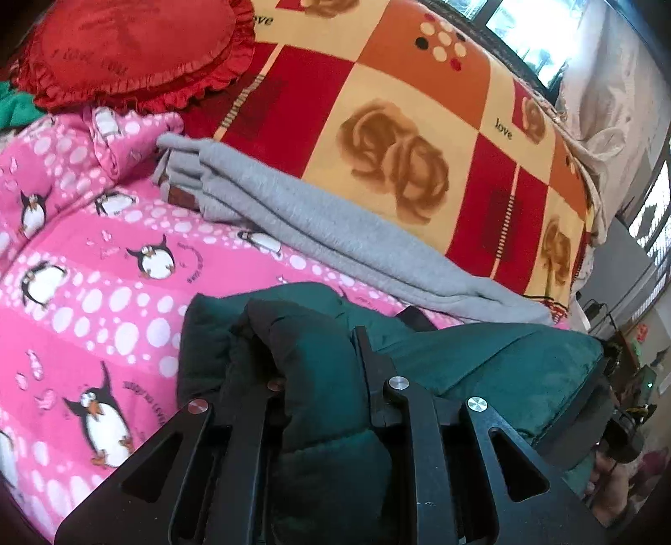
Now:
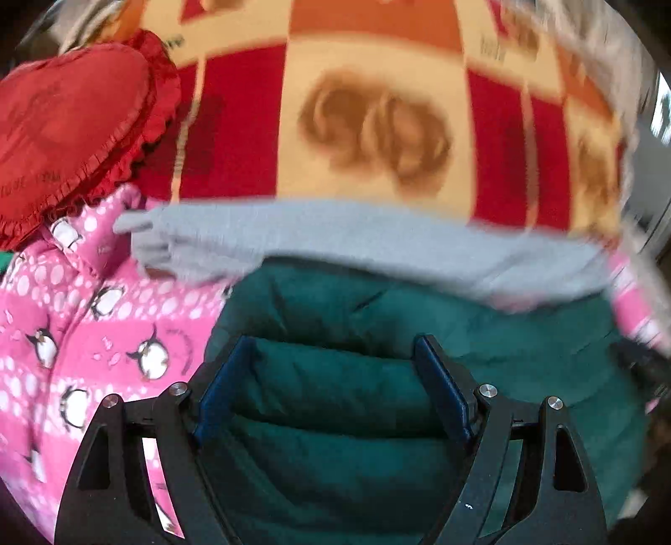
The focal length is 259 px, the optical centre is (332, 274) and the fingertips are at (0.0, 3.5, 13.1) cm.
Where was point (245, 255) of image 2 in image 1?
[273, 208]
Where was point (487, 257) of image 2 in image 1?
[455, 282]
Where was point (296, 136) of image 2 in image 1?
[335, 137]
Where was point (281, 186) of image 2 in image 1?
[308, 171]
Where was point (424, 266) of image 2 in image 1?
[406, 270]
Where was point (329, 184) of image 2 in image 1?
[347, 184]
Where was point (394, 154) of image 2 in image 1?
[403, 181]
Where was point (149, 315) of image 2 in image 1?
[160, 227]
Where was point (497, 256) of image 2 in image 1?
[463, 285]
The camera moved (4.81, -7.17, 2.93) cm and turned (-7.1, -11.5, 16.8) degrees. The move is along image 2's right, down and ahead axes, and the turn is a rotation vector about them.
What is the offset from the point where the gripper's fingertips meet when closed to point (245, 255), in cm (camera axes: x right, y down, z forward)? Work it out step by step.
Same point in image 1: (273, 208)
Lens distortion: small
Corrected for the turn = (273, 208) rotated by (7.1, 11.5, -16.8) degrees = (303, 188)
Shift in y = 188 - 255 = -67 px
Pixels from centre = 188 - 274 = -86 px
Depth = (focal length * move down - pixels from centre * move ahead) / shift = (259 * (-7.17) - (-86) * 2.93) / (-67) = (-1857.03 - (-251.98)) / (-67) = -1605.05 / (-67) = 24.0 cm
Right of the camera ≈ -8.3 cm
Down from the camera ≈ -1.8 cm
Offset = (right, down, depth) - fingertips = (-8.3, -1.8, 24.0) - (0.0, 3.5, 13.1) = (-8.3, -5.3, 10.9) cm
Between the fingers? no
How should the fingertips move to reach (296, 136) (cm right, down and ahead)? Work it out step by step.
Same point in image 1: (335, 137)
Lens distortion: noticeable, but triangulation still works here
Corrected for the turn = (335, 137) rotated by (7.1, 11.5, -16.8) degrees = (341, 90)
Shift in y = 90 - 136 = -46 px
Pixels from centre = 90 - 274 = -184 px
Depth = (focal length * move down - pixels from centre * move ahead) / shift = (259 * (-7.17) - (-184) * 2.93) / (-46) = (-1857.03 - (-539.12)) / (-46) = -1317.91 / (-46) = 28.7 cm
Right of the camera ≈ -4.5 cm
Down from the camera ≈ -17.3 cm
Offset = (right, down, depth) - fingertips = (-4.5, -17.3, 28.7) - (0.0, 3.5, 13.1) = (-4.5, -20.8, 15.6) cm
Between the fingers? no
